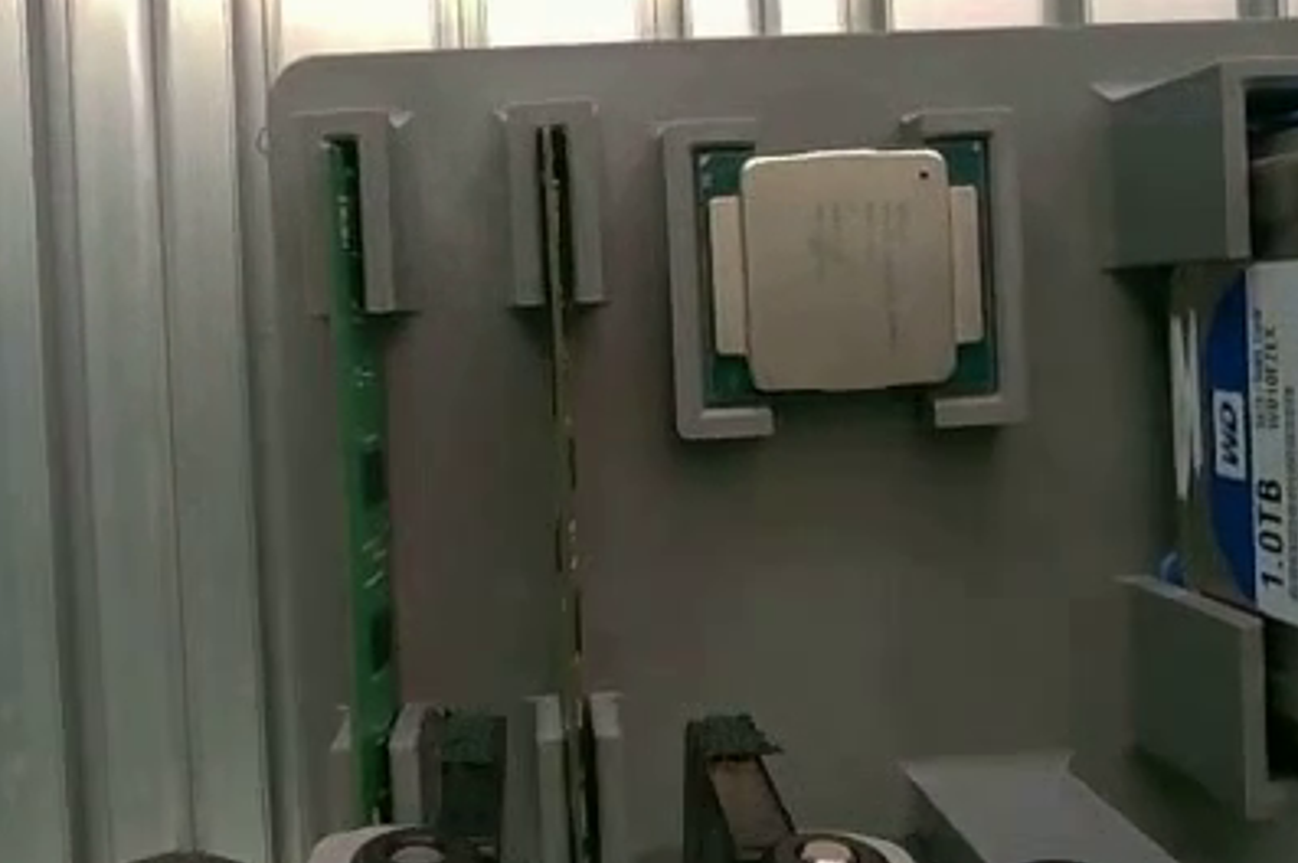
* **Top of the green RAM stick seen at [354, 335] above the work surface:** 3 centimetres
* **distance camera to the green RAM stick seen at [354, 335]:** 23 centimetres
